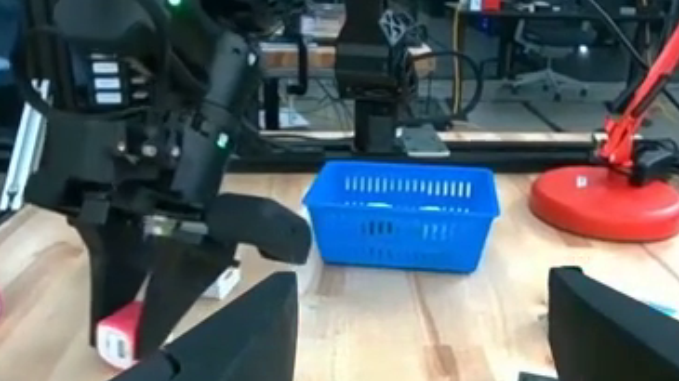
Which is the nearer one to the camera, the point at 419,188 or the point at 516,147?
the point at 419,188

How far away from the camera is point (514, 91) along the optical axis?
454.8 cm

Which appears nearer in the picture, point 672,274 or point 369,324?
point 369,324

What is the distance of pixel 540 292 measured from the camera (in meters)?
0.452

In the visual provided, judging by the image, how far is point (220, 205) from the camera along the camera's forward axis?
34.1cm

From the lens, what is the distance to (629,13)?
160.35 inches

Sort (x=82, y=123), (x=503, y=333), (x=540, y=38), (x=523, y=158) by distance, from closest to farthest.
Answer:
(x=82, y=123) < (x=503, y=333) < (x=523, y=158) < (x=540, y=38)

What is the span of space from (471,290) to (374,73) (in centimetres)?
28.9

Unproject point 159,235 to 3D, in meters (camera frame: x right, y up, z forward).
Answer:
(-0.099, -0.025, 0.343)

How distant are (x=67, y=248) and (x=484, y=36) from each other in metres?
4.082

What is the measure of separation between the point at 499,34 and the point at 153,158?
4.076m

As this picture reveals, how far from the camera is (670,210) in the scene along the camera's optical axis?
0.544 meters

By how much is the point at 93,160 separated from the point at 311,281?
199mm

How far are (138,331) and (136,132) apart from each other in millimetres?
114

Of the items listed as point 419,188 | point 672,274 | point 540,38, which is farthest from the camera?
point 540,38

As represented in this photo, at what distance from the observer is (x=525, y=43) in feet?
14.079

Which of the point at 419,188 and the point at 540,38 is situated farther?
the point at 540,38

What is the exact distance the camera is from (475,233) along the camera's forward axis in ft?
1.502

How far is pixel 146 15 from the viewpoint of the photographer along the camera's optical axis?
31.4 centimetres

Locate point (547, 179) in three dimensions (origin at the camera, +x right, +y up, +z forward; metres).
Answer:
(0.218, 0.012, 0.618)

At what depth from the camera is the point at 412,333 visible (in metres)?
0.404

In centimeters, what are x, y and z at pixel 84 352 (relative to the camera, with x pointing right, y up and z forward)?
(-16.0, -10.2, 39.0)

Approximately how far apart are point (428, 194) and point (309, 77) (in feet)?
3.889
